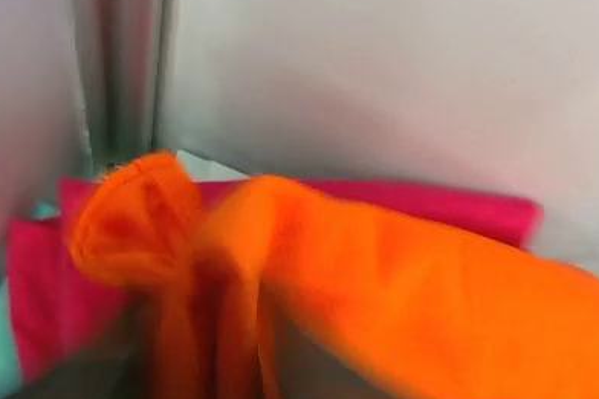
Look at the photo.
gripper lateral delta to the metal corner post at [124, 6] (m; count right as positive)	-0.028
fingertip advance needed to reach the metal corner post at [124, 6] (m)	0.109
